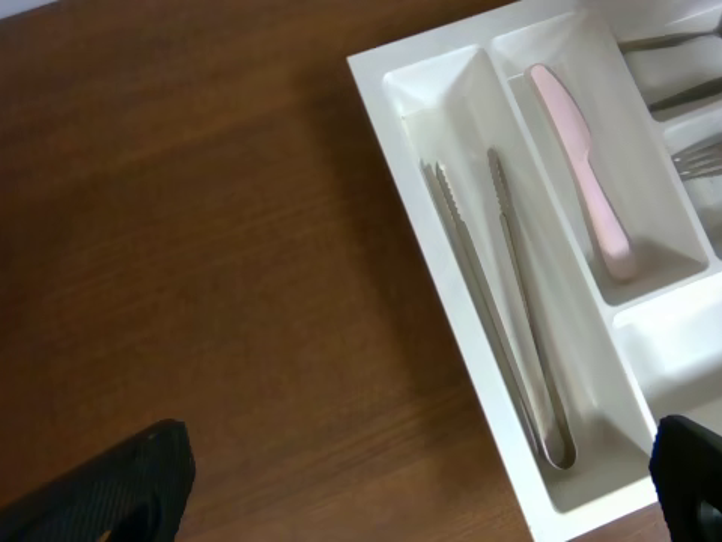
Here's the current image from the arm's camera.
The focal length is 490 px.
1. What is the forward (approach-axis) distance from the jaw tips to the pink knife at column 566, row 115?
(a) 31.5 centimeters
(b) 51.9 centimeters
a
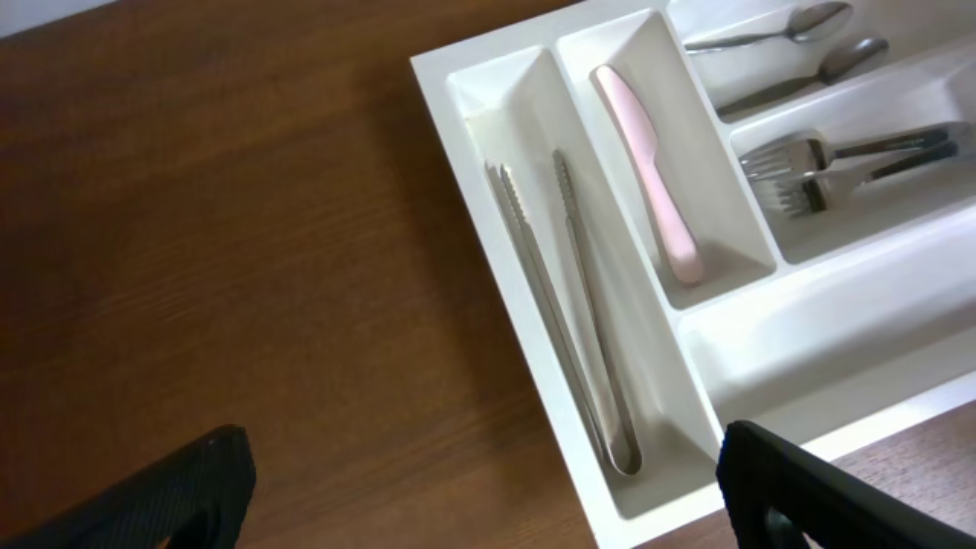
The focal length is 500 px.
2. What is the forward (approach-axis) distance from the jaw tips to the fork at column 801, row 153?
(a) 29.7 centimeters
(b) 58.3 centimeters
a
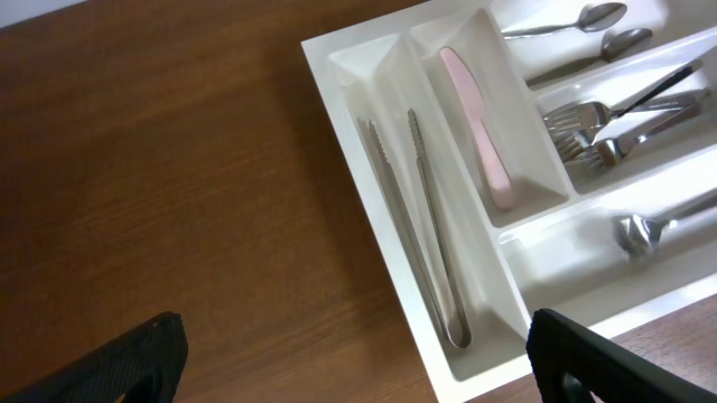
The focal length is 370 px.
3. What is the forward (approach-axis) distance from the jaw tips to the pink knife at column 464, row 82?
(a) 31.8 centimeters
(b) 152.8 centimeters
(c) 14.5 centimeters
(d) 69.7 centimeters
a
